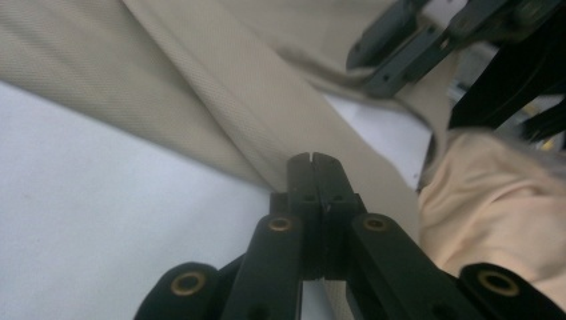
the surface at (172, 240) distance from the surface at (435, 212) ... 20.5 centimetres
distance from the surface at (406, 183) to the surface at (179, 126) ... 10.3 centimetres
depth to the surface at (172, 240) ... 10.9 centimetres
